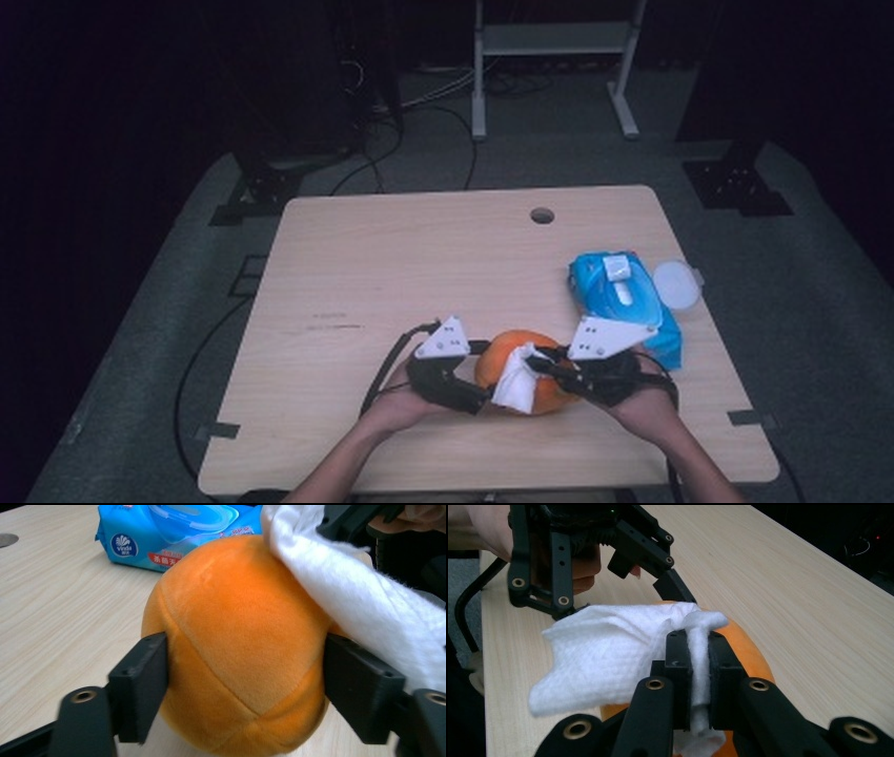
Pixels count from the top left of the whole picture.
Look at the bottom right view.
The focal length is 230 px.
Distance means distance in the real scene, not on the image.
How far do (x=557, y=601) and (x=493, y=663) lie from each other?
159 mm

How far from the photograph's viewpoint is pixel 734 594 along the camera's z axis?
34.2 centimetres

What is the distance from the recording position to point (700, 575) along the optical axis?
0.364 meters

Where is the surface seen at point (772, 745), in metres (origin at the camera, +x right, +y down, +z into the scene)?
(0.022, 0.024, 0.048)

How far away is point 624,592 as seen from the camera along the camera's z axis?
1.029 ft

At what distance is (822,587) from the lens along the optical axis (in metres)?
0.386

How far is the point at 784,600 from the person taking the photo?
1.146ft

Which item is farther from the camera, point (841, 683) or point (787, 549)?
point (787, 549)

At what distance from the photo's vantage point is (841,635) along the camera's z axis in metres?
0.315

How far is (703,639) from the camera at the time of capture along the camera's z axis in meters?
0.094

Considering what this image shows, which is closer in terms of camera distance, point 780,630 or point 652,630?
point 652,630

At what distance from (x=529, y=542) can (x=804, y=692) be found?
0.280 metres

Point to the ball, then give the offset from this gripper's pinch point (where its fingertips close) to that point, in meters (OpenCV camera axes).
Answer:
(745, 647), offset (0.031, 0.000, 0.008)

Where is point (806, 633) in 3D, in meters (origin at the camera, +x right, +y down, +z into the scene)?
(0.185, 0.002, 0.307)

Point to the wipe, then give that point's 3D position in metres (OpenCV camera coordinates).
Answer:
[607, 647], at (-0.026, 0.006, 0.094)

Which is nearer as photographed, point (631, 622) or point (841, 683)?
point (631, 622)

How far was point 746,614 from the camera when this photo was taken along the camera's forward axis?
316 mm

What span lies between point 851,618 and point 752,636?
0.179 metres

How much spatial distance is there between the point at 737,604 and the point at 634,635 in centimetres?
26.0
